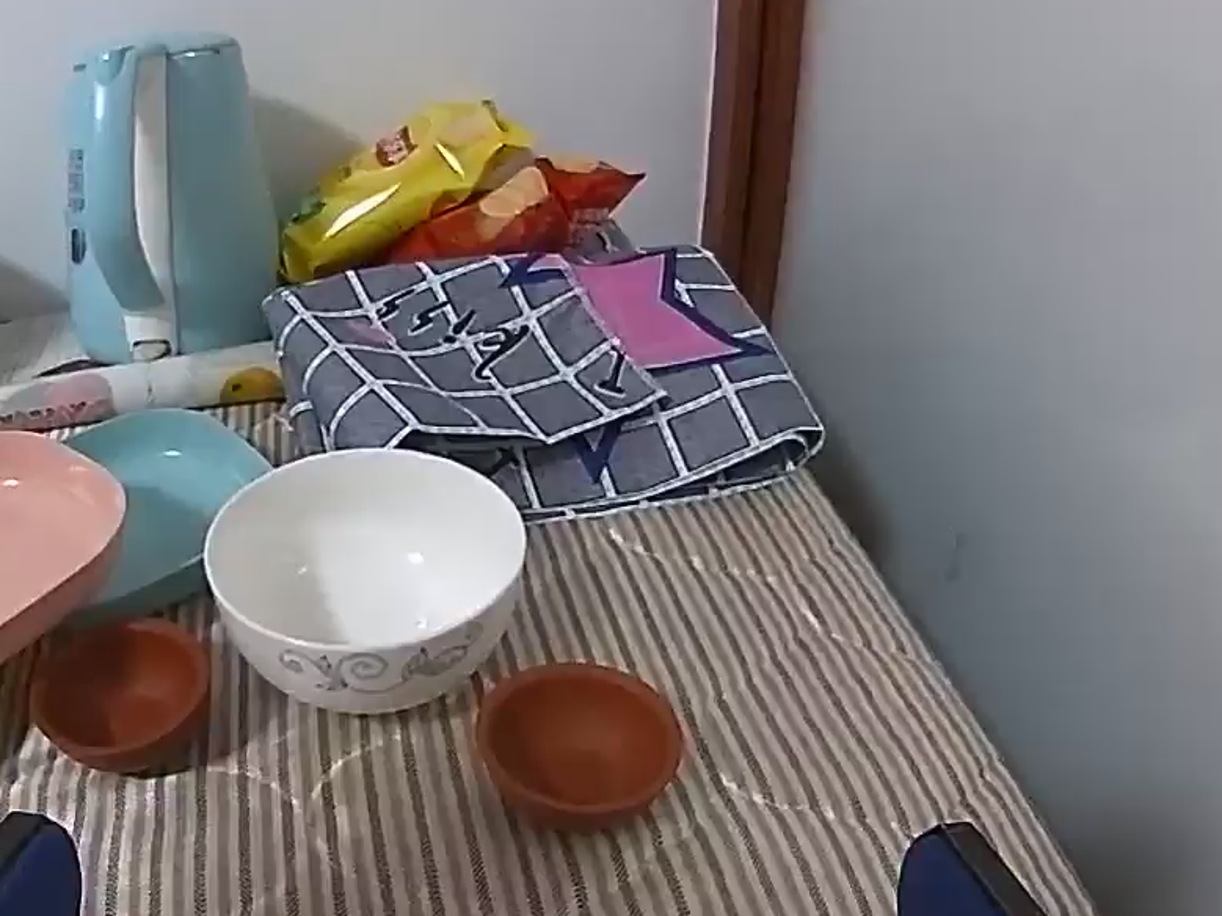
What's the minimum gripper opening that fits around the white bowl at (361, 573)?
=> 4.6 inches.
At what distance from the camera does the light blue kettle at (170, 198) appear?
=> 20.3 inches.
